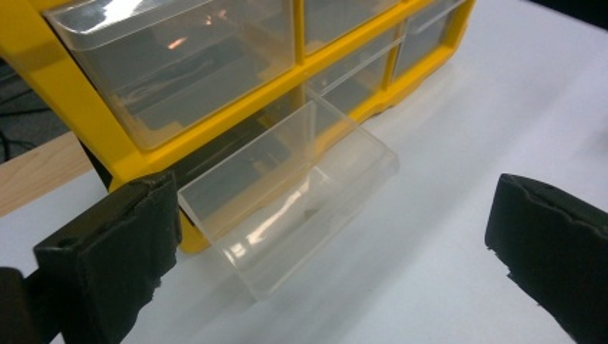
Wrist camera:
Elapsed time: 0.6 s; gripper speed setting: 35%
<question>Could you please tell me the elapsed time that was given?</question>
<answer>The elapsed time given is 0.6 s.</answer>
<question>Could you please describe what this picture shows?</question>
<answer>A yellow-framed cabinet with clear plastic compartments stands on a white surface, with one lower compartment pulled out and two dark gripper fingers at the sides of the view.</answer>
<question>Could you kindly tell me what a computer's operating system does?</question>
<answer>An operating system manages a computer's hardware and lets other programs run on it.</answer>
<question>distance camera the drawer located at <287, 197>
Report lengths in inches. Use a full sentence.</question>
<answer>From where the picture was taken, the drawer located at <287, 197> is about 11.5 inches away.</answer>
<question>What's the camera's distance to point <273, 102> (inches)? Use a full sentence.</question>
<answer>Seen from the camera, point <273, 102> lies at a depth of 9.1 inches.</answer>
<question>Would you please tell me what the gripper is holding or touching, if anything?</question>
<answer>The gripper doesn't appear to be holding or touching anything.</answer>
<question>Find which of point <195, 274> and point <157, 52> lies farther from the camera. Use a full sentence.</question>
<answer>Between point <195, 274> and point <157, 52>, the more distant from the lens is point <195, 274>.</answer>
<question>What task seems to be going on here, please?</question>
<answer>Opening or closing a small drawer</answer>
